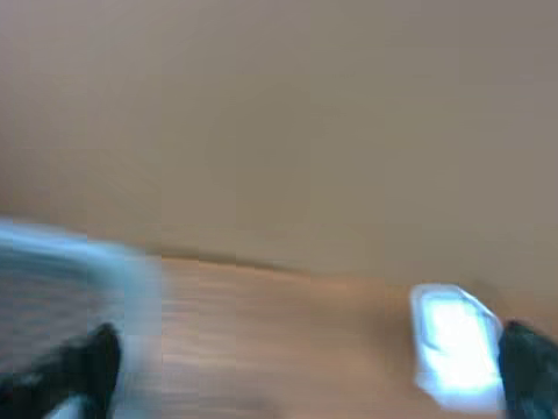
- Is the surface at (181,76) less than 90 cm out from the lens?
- yes
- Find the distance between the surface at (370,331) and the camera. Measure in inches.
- 23.5 in
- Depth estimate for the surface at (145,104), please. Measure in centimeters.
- 53.0 cm
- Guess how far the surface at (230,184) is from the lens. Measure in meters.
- 0.585 m
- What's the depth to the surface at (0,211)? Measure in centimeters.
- 74.7 cm
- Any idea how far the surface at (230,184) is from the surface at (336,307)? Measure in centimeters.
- 27.1 cm
